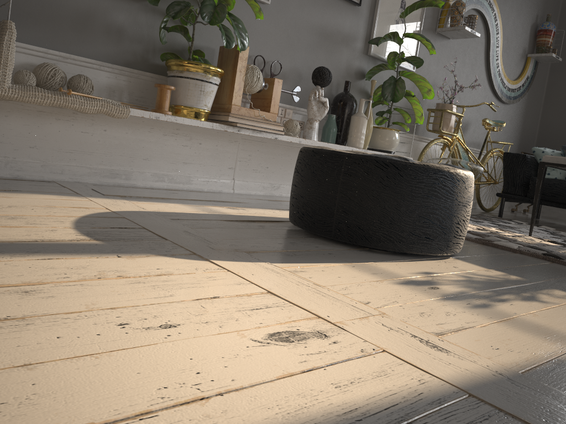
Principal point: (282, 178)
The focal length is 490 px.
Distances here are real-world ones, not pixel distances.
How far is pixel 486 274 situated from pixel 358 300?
29.3 inches

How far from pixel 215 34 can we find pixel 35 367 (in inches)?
95.1

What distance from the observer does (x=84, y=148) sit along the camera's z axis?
7.87 feet

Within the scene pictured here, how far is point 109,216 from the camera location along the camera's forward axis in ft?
5.40

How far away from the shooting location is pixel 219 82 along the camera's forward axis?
2509 millimetres

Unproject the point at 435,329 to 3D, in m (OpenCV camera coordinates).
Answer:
(0.31, 0.31, 0.99)

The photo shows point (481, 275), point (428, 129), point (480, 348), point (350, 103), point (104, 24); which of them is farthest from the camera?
point (428, 129)

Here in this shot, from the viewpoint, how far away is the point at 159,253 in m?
1.25

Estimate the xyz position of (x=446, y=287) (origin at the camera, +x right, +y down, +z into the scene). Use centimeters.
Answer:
(45, 30, 136)

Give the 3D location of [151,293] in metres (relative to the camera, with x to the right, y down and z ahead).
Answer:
(-0.25, 0.22, 0.94)

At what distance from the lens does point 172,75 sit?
2.41 m

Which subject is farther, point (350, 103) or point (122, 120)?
point (350, 103)

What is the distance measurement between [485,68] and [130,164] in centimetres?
366

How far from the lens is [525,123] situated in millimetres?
5491

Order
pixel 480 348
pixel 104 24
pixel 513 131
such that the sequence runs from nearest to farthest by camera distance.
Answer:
1. pixel 480 348
2. pixel 104 24
3. pixel 513 131

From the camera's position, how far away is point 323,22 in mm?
3298

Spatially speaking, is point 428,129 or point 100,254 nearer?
point 100,254

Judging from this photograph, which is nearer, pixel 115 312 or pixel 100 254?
pixel 115 312

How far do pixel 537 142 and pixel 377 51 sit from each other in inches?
122

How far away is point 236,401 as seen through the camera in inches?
23.7

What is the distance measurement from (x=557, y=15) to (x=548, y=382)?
5963 mm

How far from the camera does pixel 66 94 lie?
201 centimetres

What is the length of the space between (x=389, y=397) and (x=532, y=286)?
3.64ft
